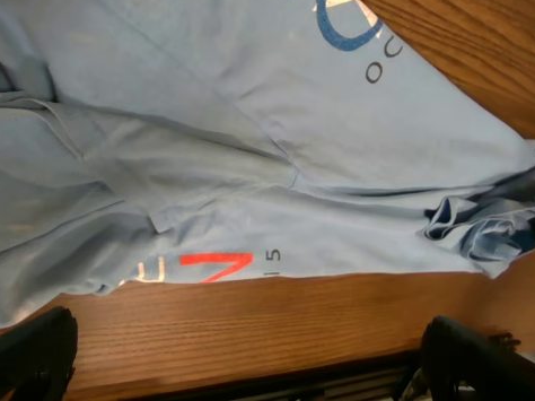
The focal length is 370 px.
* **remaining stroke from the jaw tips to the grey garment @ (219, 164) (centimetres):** 14.0
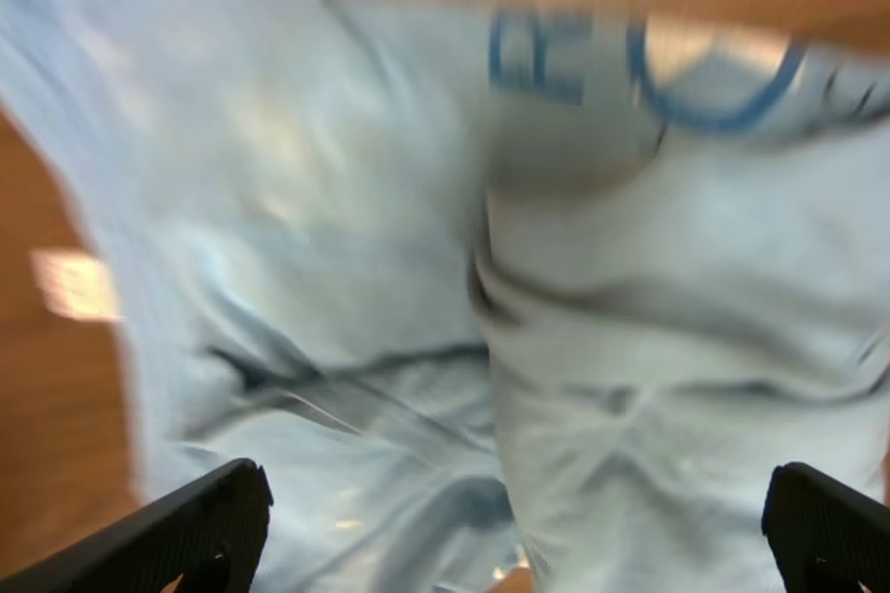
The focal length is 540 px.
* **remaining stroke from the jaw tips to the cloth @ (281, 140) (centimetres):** 11.2
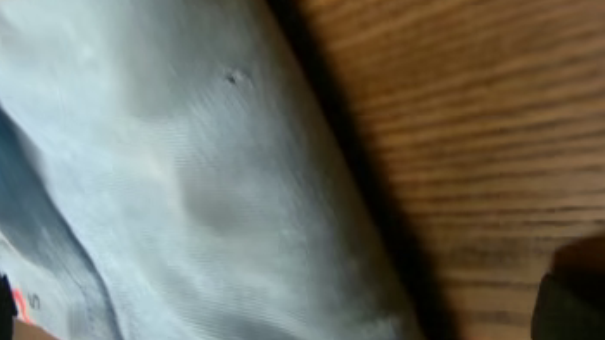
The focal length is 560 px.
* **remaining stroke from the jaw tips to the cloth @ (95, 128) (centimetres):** 4.6
